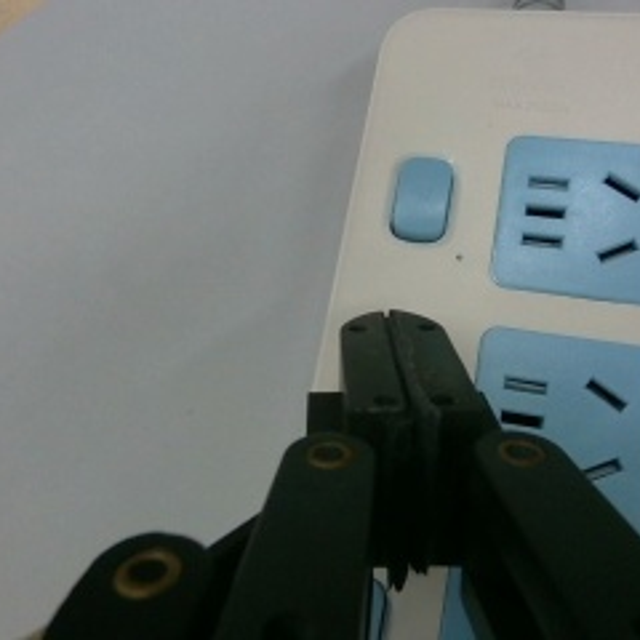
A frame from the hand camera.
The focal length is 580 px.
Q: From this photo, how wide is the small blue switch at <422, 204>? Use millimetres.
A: roughly 11 millimetres
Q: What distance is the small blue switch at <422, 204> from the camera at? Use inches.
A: roughly 4.8 inches
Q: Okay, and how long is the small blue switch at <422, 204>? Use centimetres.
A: roughly 1.9 centimetres
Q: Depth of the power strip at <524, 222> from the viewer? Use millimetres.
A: roughly 117 millimetres
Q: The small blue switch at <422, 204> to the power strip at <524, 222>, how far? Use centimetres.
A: roughly 2.1 centimetres
